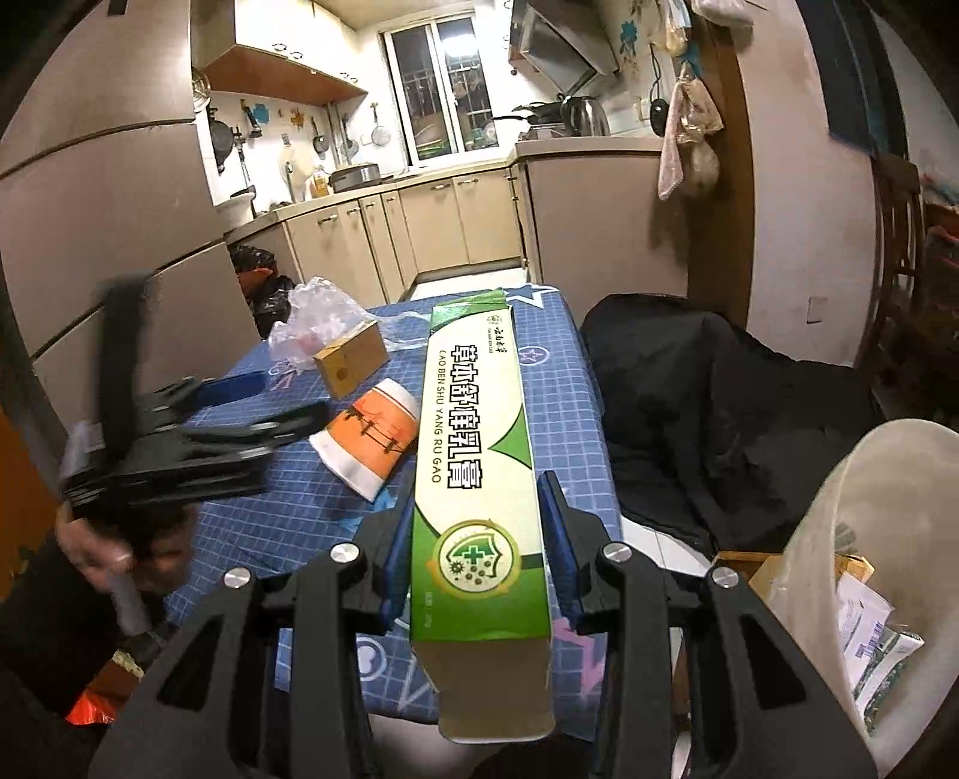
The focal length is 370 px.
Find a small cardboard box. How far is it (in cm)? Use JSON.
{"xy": [480, 625], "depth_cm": 7.6}
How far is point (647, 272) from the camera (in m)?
1.050
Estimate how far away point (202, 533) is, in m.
0.242
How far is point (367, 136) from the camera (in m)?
2.290
